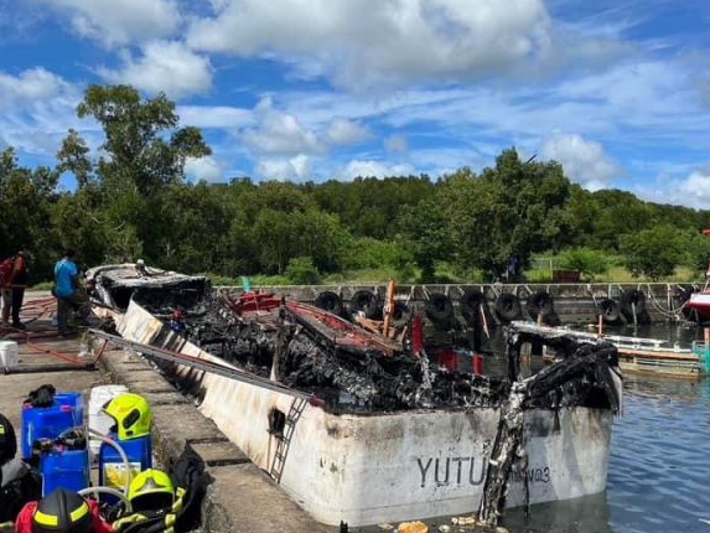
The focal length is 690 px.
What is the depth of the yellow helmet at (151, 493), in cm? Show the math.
Edges: (127, 490), (175, 490)
Actual size ≈ 30.6 cm
Size in the image = 175 − 127 = 48 px
Depth = focal length × actual size / size in the image = 690 × 30.6 / 48 = 439.9 cm
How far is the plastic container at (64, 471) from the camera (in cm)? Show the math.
Edges: (39, 471), (89, 471)
Actual size ≈ 31.6 cm
Size in the image = 89 − 39 = 50 px
Depth = focal length × actual size / size in the image = 690 × 31.6 / 50 = 436.1 cm
